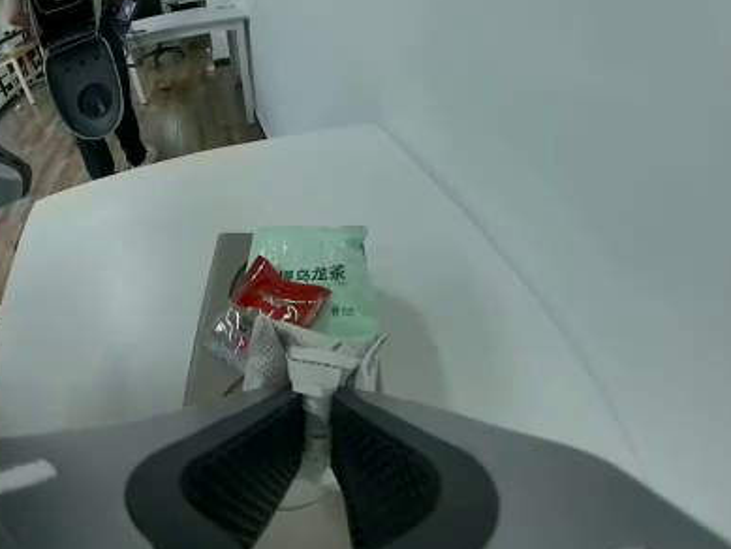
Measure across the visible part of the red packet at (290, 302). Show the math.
Actual span ≈ 5.4 cm
Edge pixels: (243, 278), (317, 316)
Span in the image = √((317 - 243)² + (316 - 278)²) = 83 px
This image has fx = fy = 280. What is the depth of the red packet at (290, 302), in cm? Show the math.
Depth = focal length · actual span / span in the image = 280 · 5.4 / 83 = 18.2 cm
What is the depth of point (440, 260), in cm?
30.4
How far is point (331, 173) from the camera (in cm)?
39.0
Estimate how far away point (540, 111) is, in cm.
21.8
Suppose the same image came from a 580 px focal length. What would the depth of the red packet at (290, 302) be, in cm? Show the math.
Depth = focal length · actual span / span in the image = 580 · 5.4 / 83 = 37.7 cm
